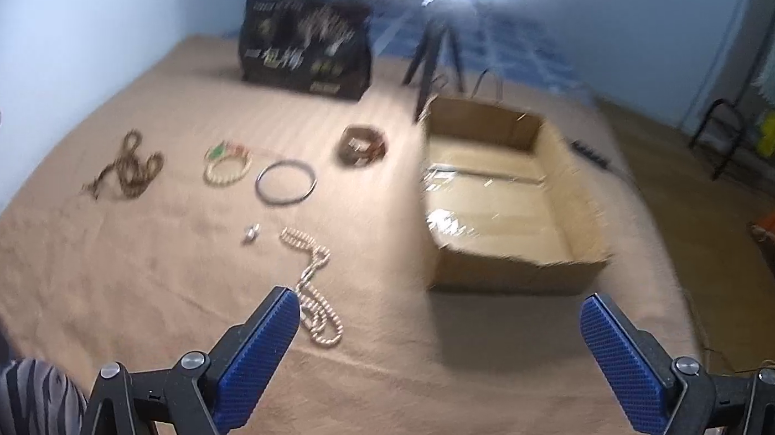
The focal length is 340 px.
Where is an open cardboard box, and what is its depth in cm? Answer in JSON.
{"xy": [506, 194], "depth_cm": 40.6}
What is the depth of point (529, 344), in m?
0.27
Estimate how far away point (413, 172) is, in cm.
41.2
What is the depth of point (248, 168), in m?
0.36
